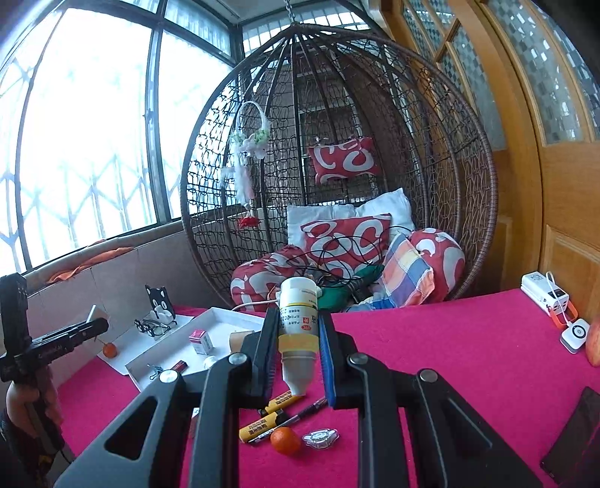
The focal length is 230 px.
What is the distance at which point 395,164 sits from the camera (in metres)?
0.949

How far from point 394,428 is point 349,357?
0.036m

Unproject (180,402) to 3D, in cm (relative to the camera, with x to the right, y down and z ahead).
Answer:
(-3.9, 5.0, 5.8)

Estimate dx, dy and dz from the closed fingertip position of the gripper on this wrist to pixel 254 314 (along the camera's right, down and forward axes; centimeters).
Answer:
(-11.9, 12.9, 47.2)

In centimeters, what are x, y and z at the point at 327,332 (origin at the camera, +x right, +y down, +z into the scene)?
(1.3, 3.4, 9.5)

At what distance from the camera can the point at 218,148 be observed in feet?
2.629

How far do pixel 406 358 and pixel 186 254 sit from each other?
2.823 feet

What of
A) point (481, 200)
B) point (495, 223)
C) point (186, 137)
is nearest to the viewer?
point (495, 223)

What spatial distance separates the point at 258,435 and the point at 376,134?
1.134 meters

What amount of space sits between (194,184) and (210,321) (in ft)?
1.529

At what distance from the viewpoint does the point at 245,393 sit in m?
0.066

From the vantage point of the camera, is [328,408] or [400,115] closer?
[328,408]

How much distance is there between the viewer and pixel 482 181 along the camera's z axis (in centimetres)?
46.2

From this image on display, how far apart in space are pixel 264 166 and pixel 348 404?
1061mm

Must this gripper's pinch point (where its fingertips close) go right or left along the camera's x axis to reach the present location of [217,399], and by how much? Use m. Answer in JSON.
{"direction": "left", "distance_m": 0.025}

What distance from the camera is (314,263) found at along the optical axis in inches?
36.12

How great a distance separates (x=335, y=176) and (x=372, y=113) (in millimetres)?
366

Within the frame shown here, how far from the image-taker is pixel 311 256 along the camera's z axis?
0.931 metres

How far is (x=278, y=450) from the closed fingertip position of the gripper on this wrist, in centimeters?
21.8

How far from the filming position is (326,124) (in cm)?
97.2

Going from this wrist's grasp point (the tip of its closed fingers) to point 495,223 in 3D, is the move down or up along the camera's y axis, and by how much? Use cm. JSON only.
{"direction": "up", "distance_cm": 10.8}

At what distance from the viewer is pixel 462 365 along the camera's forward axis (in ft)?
0.903

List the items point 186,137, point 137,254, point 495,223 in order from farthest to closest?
1. point 186,137
2. point 137,254
3. point 495,223

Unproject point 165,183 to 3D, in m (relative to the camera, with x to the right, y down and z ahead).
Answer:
(-0.581, -0.306, 0.853)

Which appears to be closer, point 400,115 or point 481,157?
point 481,157

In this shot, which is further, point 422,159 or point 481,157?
point 422,159

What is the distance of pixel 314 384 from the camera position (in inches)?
13.27
